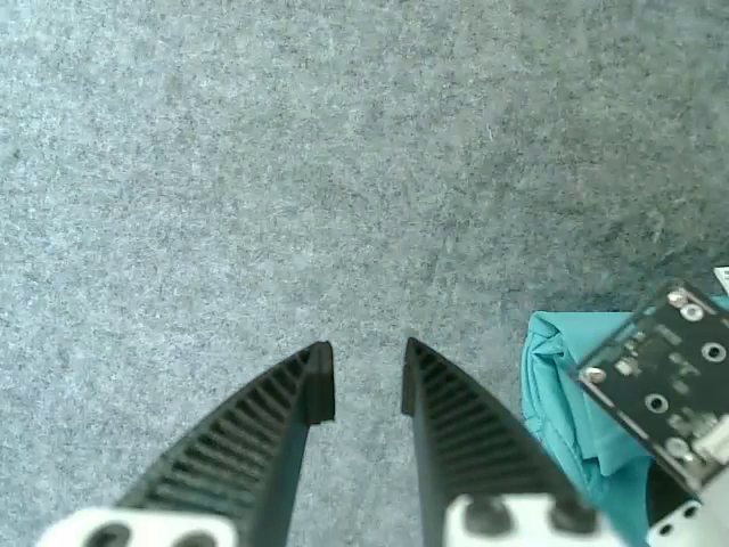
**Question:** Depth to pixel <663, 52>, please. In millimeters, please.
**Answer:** 253 mm.

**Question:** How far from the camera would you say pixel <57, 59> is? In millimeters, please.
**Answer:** 285 mm.

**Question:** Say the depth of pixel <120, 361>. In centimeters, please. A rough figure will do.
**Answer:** 29 cm.

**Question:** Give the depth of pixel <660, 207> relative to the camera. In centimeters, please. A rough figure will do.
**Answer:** 26 cm.

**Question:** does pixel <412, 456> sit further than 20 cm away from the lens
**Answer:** Yes.

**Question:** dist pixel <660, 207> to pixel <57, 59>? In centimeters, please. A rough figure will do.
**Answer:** 33 cm.

